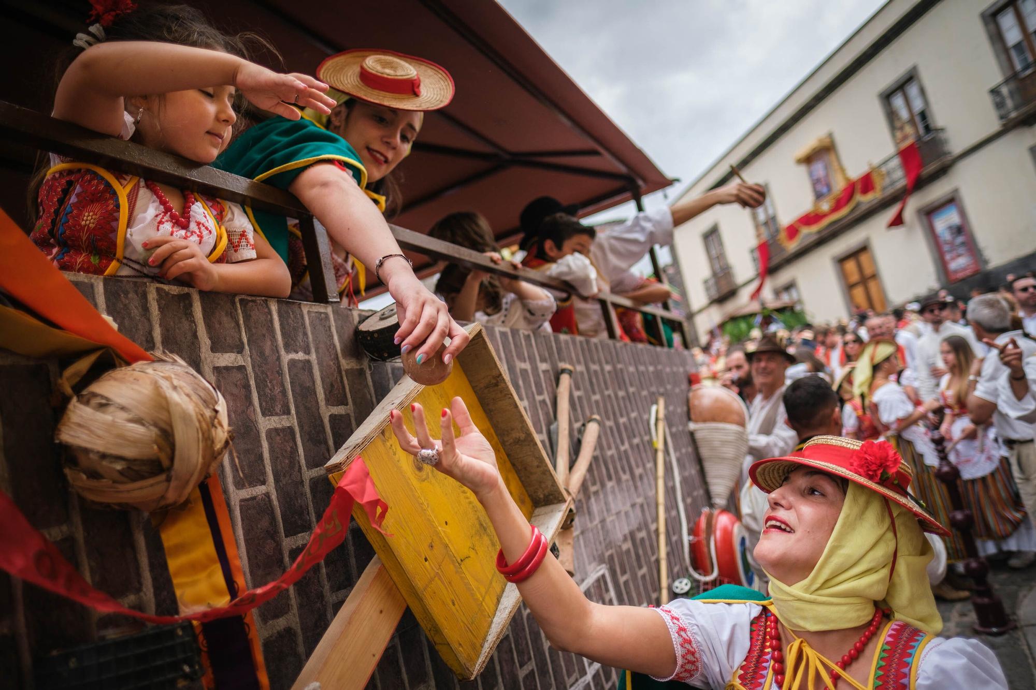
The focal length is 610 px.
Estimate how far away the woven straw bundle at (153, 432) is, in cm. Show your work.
Edge pixels: (56, 429), (230, 430)
Actual size ≈ 31.0 cm
Size in the image = √((230 − 56)² + (430 − 429)²) = 174 px
Depth = focal length × actual size ÷ size in the image = 610 × 31.0 ÷ 174 = 108.7 cm
